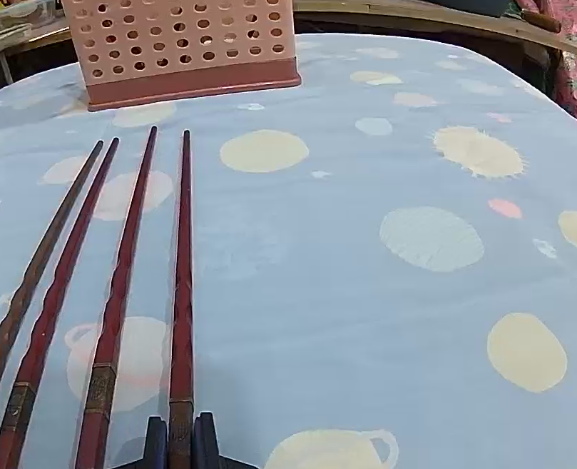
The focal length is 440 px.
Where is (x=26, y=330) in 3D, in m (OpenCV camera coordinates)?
(-0.104, 0.036, 0.151)

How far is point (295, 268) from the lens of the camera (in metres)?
0.179

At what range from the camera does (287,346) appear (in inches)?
5.79

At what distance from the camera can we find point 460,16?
0.681 meters

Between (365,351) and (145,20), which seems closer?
(365,351)

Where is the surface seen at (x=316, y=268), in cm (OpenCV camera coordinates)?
(1.1, 1.3, 17.9)

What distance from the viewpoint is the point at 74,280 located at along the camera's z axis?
174 millimetres

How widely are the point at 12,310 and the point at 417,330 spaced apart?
6.38 inches

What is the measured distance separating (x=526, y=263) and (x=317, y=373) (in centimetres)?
11.6

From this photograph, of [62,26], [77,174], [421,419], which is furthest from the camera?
[62,26]

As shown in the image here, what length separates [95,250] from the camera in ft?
0.622

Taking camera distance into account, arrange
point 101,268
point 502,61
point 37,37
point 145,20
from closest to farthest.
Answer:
point 101,268
point 145,20
point 37,37
point 502,61

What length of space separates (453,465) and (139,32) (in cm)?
35.0

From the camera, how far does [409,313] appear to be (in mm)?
159

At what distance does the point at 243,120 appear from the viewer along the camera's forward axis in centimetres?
29.9

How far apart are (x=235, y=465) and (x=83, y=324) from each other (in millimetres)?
96

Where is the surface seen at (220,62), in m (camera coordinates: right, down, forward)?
(-0.048, -0.144, 0.346)

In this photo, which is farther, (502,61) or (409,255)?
(502,61)

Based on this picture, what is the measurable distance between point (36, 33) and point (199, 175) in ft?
2.216

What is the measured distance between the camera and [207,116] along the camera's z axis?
12.16 inches

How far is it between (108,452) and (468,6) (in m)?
0.932

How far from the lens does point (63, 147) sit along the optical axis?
0.957ft

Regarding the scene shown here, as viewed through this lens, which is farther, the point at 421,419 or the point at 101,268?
the point at 101,268
